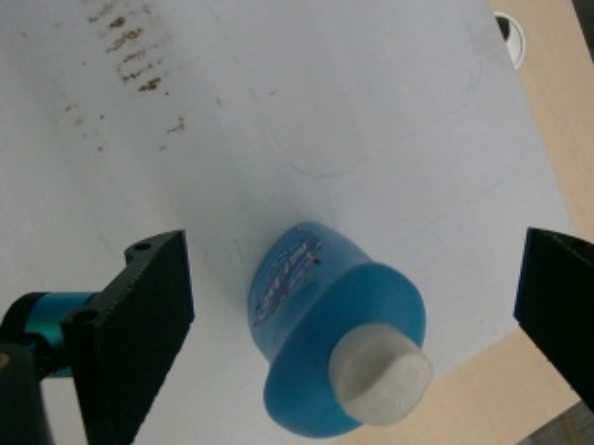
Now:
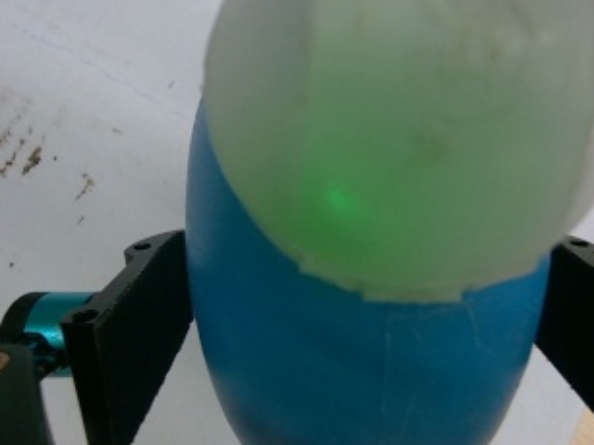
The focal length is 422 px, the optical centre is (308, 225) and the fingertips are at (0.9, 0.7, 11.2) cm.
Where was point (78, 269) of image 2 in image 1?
[143, 179]
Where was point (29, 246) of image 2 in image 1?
[119, 144]
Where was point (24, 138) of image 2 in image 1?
[152, 64]
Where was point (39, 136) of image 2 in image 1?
[164, 70]
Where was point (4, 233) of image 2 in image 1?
[105, 124]
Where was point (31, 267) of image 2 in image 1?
[114, 159]
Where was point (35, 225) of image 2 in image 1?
[130, 132]
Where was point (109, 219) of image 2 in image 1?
[181, 160]
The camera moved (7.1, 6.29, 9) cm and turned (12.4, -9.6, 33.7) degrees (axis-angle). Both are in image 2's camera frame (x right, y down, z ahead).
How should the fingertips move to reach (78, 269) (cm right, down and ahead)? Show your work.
Same point in image 1: (143, 179)
Lens distortion: small
Without the rotation = (143, 179) rotated by (-12.4, 9.6, -33.7) degrees = (242, 343)
Shift in x = 242 - 78 = 164 px
Pixels from centre = 242 - 308 = -66 px
Depth = (focal length * move right - pixels from centre * move ahead) / shift = (422 * 7.1 - (-66) * 9) / 164 = (2996.2 - (-594)) / 164 = 3590.2 / 164 = 21.9 cm
Right of the camera ≈ -12.1 cm
Down from the camera ≈ 2.3 cm
Offset = (right, down, depth) - fingertips = (-12.1, 2.3, 21.9) - (0.9, 0.7, 11.2) = (-13.0, 1.6, 10.7) cm
Would the fingertips close on that exact spot? no
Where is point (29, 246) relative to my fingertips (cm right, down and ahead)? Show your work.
Same point in image 1: (119, 144)
Lens distortion: small
Without the rotation = (119, 144) rotated by (-12.4, 9.6, -33.7) degrees = (207, 326)
Shift in x = 207 - 29 = 178 px
Pixels from centre = 207 - 308 = -101 px
Depth = (focal length * move right - pixels from centre * move ahead) / shift = (422 * 7.1 - (-101) * 9) / 178 = (2996.2 - (-909)) / 178 = 3905.2 / 178 = 21.9 cm
Right of the camera ≈ -14.6 cm
Down from the camera ≈ 1.1 cm
Offset = (right, down, depth) - fingertips = (-14.6, 1.1, 21.9) - (0.9, 0.7, 11.2) = (-15.5, 0.4, 10.7) cm
Would the fingertips close on that exact spot? no
